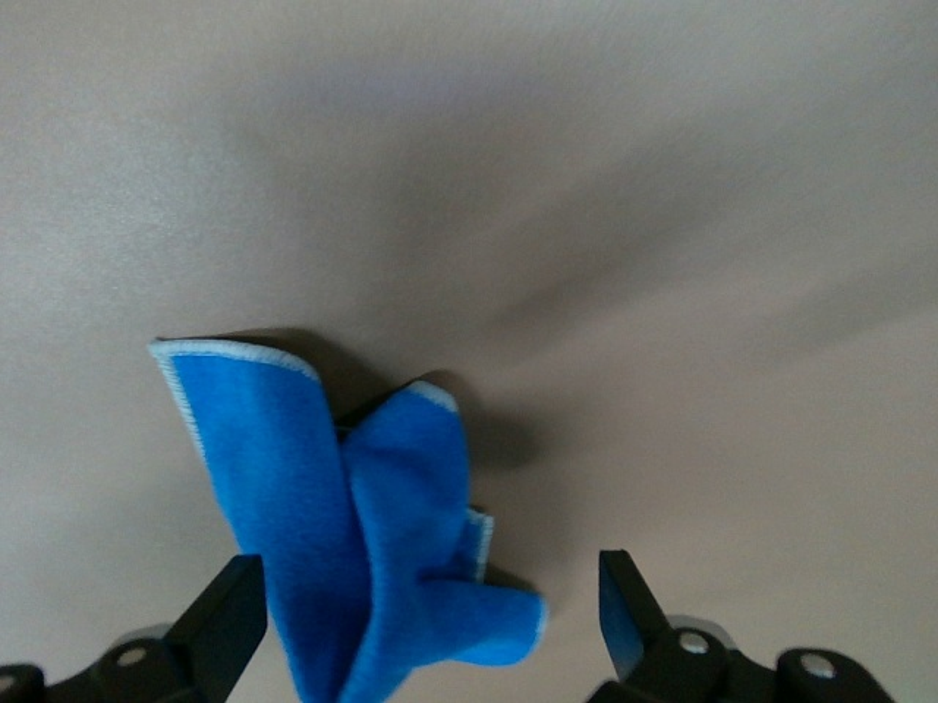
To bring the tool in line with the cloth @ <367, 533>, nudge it left.
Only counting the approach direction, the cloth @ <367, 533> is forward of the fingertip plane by 4.5 centimeters.
